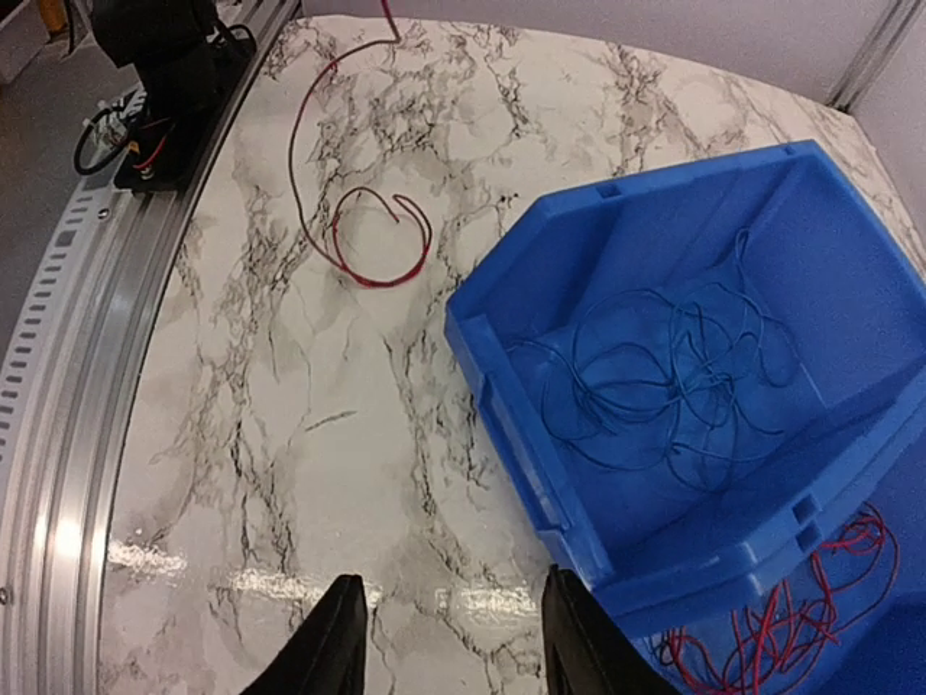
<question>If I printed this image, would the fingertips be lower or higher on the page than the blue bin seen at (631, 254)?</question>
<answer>In the image, the fingertips appear lower than the blue bin seen at (631, 254).</answer>
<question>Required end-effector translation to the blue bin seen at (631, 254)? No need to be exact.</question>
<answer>Right by 4 inches, up by 1 inch, forward by 7 inches.</answer>
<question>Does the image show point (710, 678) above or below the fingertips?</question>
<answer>Point (710, 678) appears below the fingertips in the image.</answer>
